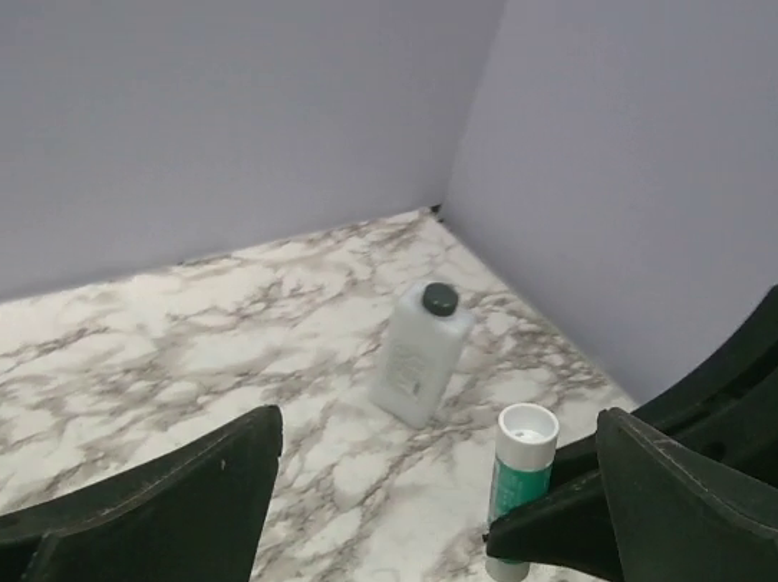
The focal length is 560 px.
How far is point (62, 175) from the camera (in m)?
0.560
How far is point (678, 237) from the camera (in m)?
0.714
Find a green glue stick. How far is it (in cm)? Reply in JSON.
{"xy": [526, 429], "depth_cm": 17.9}
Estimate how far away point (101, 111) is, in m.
0.541
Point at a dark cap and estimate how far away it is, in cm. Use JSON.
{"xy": [439, 300], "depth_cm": 53.8}
